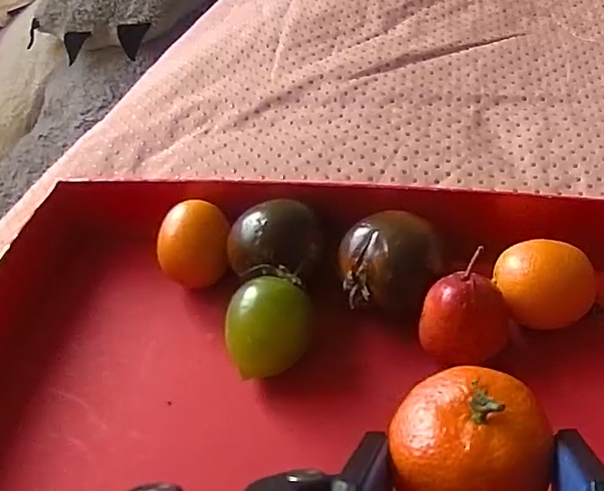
Question: Using depth, how far is the pink bedspread seen at <548, 86> from the mandarin seen at <469, 446> in cm?
Answer: 26.9 centimetres

Question: Which is more close to camera, the mandarin seen at <469, 446> or the pink bedspread seen at <548, 86>?
Answer: the mandarin

Question: how far away is the red fruit seen at <462, 319> from the camera in this shot
Use cm.
Answer: 20.7 centimetres

Question: In this photo, does the green tomato seen at <266, 324> lie less than 40 centimetres from the point the shot was taken from?
Answer: yes

Question: Estimate the distance between the camera and the red tray seen at <31, 378>. Use cm.
Answer: 24.5 centimetres

Question: Which of the spot at pixel <227, 77> or the spot at pixel <61, 442> is the shorter distance from the camera?
Answer: the spot at pixel <61, 442>

Question: Which is closest to the camera between the spot at pixel <166, 83> and the spot at pixel <87, 418>?
Answer: the spot at pixel <87, 418>

Question: The spot at pixel <61, 442> and the spot at pixel <294, 422>: distance in cm?
Answer: 8.5 centimetres

